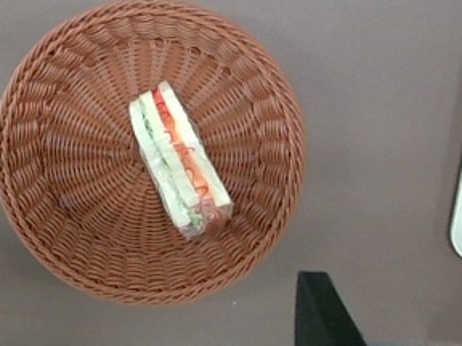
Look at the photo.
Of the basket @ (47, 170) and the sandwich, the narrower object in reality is the sandwich.
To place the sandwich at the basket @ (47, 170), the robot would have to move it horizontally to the left in the image.
